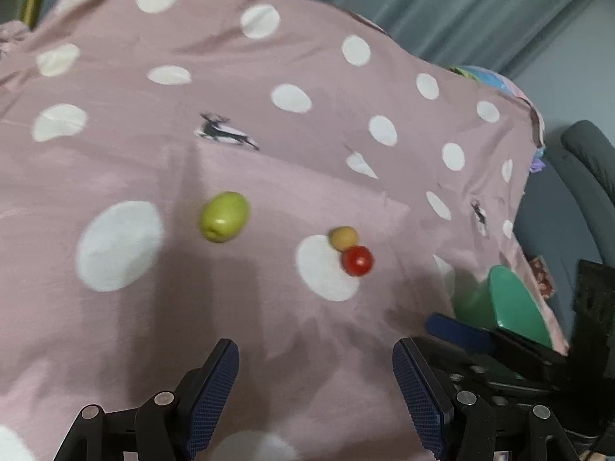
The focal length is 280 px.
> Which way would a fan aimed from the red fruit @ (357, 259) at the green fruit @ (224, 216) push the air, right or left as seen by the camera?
left
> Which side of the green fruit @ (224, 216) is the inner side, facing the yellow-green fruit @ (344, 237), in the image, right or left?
right
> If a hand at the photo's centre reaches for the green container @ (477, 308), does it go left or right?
right
